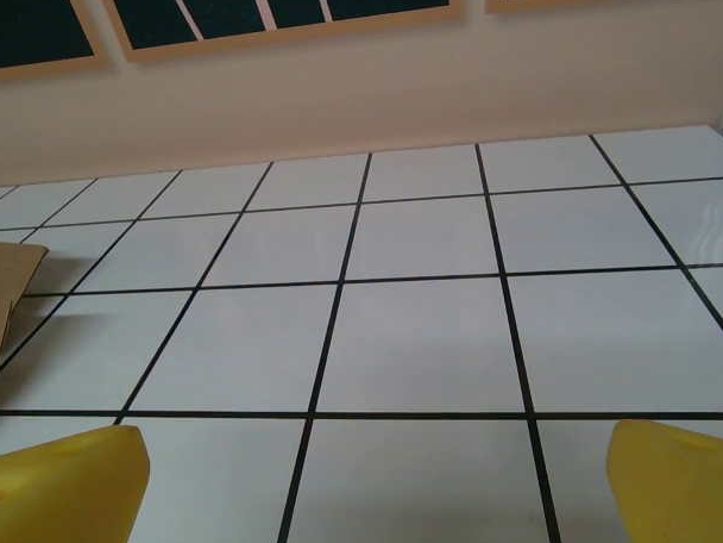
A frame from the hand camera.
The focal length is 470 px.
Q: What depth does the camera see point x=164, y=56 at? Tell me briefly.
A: It's about 18.2 in away.
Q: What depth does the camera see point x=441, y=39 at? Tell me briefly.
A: It's about 16.7 in away.
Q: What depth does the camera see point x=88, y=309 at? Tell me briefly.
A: It's about 12.5 in away.
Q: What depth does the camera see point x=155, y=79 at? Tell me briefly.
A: It's about 18.8 in away.
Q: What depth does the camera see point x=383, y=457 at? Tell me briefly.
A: It's about 7.8 in away.
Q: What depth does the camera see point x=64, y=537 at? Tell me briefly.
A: It's about 2.8 in away.
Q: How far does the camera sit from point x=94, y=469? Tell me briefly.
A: 3.1 in or so.
